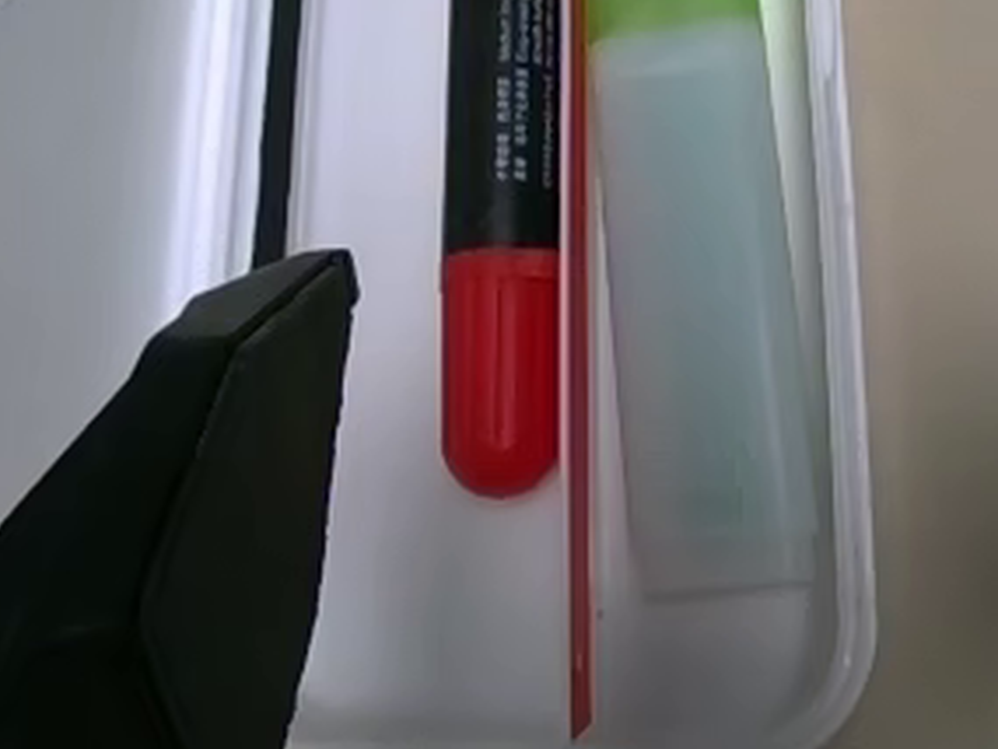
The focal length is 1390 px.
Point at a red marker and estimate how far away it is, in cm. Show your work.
Position in the image: (499, 162)
Endpoints: (448, 99), (556, 100)
Span in pixels = √((556 - 448)² + (100 - 99)²) = 108 px
Actual span ≈ 1.6 cm
Distance = focal length × actual span / span in pixels = 1390 × 1.6 / 108 = 20.6 cm
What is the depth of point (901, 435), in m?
0.187
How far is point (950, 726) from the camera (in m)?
0.174
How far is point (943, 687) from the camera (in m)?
0.175
